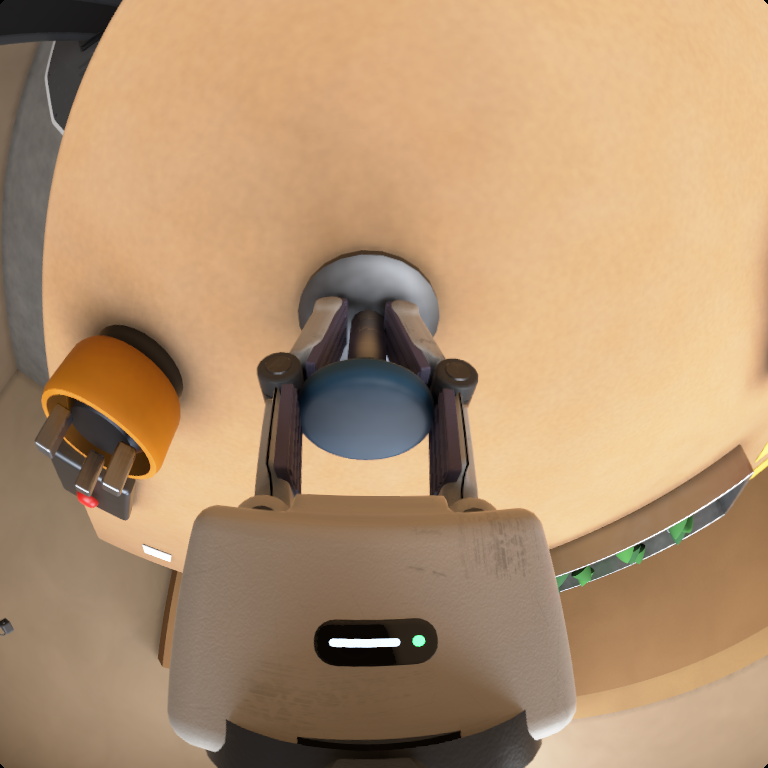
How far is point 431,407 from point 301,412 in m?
0.042

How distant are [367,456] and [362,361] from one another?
0.140ft

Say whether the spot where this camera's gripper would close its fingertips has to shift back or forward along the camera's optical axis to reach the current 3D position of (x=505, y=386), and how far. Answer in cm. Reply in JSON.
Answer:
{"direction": "forward", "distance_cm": 6.0}

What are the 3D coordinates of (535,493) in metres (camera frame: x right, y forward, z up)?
(0.165, 0.315, -0.119)

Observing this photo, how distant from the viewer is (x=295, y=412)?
9.3 centimetres

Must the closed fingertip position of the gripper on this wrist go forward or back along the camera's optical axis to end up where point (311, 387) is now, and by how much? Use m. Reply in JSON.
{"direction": "back", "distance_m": 0.038}

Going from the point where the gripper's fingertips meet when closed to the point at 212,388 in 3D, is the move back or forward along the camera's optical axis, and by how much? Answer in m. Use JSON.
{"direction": "forward", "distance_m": 0.058}

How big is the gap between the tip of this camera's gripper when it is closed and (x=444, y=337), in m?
0.051

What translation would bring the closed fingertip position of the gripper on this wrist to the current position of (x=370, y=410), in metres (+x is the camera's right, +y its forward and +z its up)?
(0.003, -0.033, -0.027)

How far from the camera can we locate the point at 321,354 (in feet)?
0.356

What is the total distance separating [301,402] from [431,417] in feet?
0.140

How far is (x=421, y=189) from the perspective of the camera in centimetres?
11.4

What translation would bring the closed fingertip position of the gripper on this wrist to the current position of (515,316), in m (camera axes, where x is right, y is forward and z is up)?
(0.076, 0.023, 0.016)

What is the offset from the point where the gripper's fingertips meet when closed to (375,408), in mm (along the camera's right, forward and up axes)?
(5, -33, -27)

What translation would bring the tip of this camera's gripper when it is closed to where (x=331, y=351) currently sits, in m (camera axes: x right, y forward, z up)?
(-0.012, -0.015, -0.007)

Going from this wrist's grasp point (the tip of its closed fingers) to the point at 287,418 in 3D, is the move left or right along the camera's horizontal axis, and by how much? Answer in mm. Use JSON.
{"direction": "left", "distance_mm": 19}

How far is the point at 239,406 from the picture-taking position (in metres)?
0.205

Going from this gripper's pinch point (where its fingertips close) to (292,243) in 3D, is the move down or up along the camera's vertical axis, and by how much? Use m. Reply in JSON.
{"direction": "up", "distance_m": 0.042}

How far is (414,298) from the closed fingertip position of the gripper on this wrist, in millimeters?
29

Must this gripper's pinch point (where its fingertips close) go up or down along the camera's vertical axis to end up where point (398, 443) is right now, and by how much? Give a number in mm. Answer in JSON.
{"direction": "down", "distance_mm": 40}
